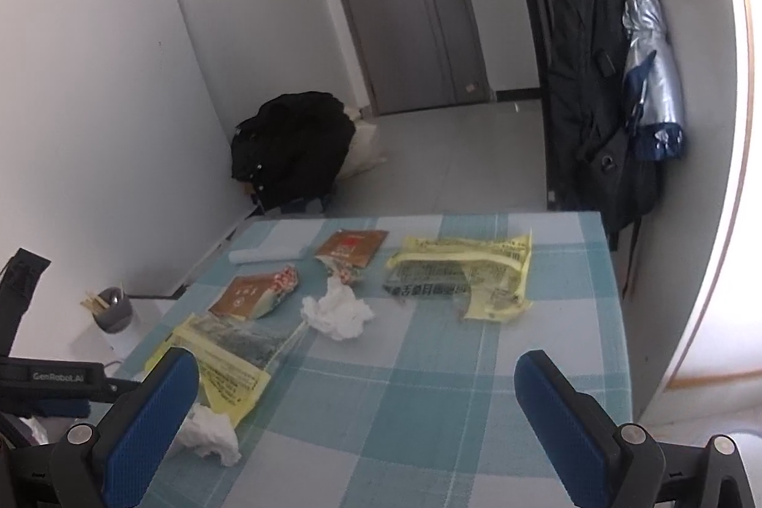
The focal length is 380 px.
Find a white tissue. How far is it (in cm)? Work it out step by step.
Location: (340, 315)
Endpoints: (318, 330), (354, 293)
Size in the image = sqrt((354 - 318)**2 + (330 - 293)**2) = 52 px
True size ~ 4.4 cm
Depth = focal length * true size / size in the image = 380 * 4.4 / 52 = 32.2 cm
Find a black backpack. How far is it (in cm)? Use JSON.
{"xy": [599, 174], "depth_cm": 41.5}
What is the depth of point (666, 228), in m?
0.411
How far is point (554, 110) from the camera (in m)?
0.456
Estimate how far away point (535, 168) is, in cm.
134.1
